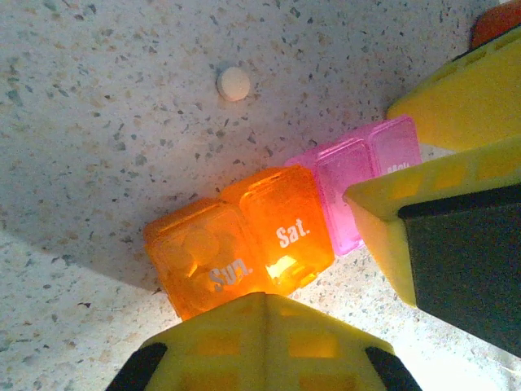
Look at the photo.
Q: Give me the depth of the pill near (234, 81). [millimetres] Return JSON.
A: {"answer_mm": 110}
Q: How wide is the pill near (234, 81), for grasping purposes (millimetres)? Return JSON.
A: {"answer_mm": 11}
